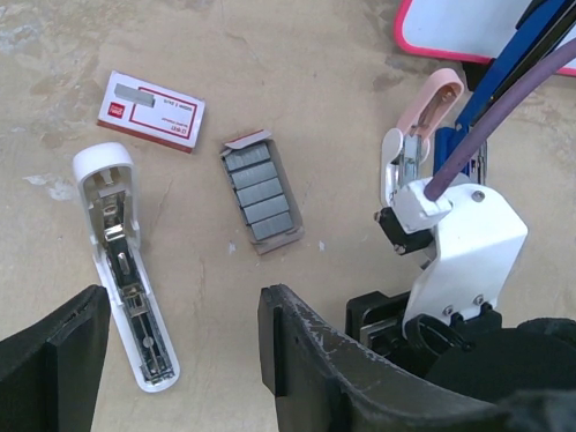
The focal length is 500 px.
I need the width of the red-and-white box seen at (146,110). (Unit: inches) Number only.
1.5
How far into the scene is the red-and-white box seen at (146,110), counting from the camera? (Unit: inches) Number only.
13.4
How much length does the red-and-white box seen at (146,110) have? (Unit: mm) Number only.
67
